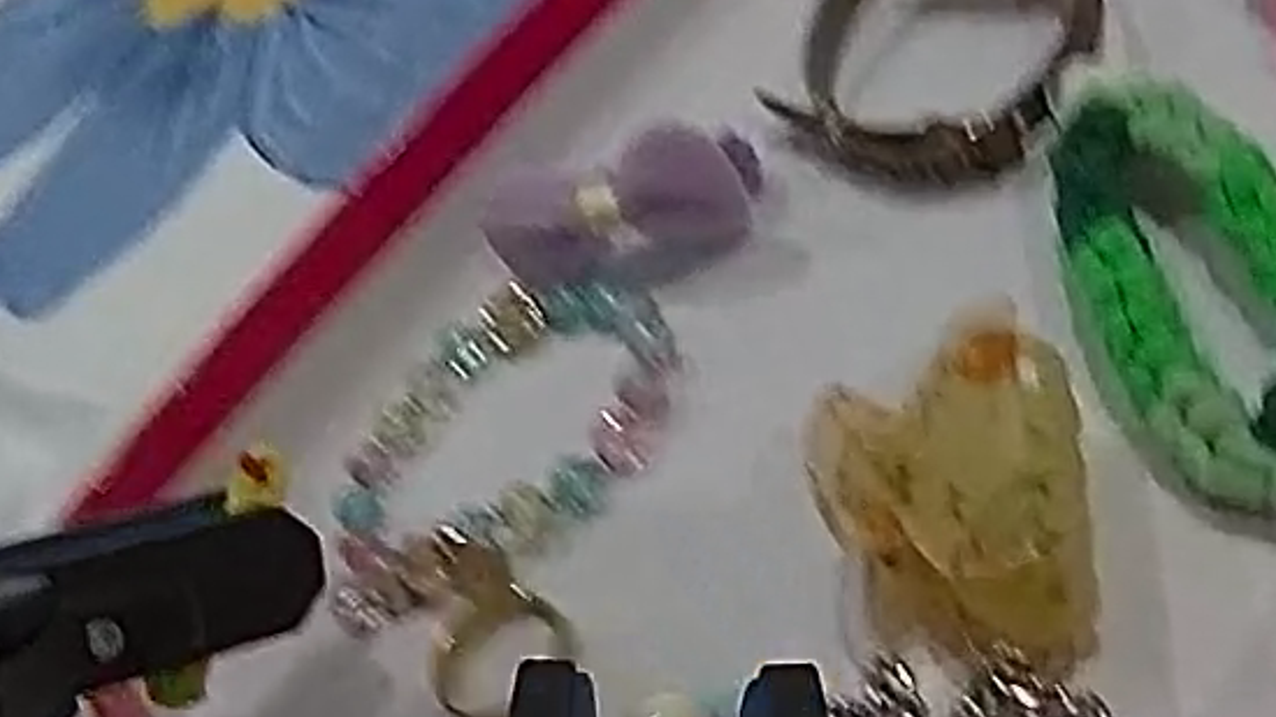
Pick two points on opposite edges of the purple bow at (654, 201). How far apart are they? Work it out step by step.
True span: about 5.0 cm
Edges: (498, 253), (763, 166)
Span in pixels = sqrt((763 - 498)^2 + (253 - 166)^2) = 279 px
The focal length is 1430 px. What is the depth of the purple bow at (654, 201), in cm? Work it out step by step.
Depth = focal length * true span / span in pixels = 1430 * 5.0 / 279 = 25.6 cm
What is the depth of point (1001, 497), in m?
0.162
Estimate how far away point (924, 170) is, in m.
0.234
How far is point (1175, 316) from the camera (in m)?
0.182
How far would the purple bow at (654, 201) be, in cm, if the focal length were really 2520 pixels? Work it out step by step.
Depth = focal length * true span / span in pixels = 2520 * 5.0 / 279 = 45.2 cm
